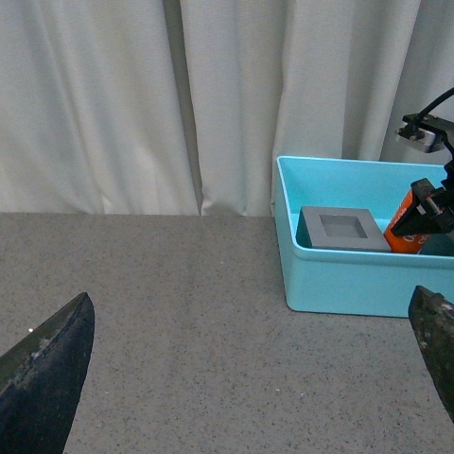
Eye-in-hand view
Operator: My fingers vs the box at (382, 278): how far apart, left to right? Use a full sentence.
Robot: Centering the tool tip on the box at (382, 278) calls for a sideways translation of 0.177 m right.
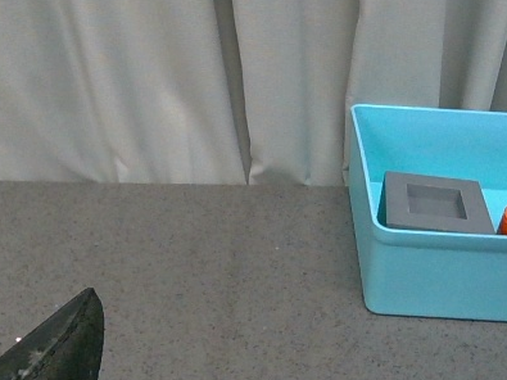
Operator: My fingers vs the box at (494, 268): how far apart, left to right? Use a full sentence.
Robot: Centering the tool tip on the box at (494, 268) calls for a sideways translation of 0.177 m right.
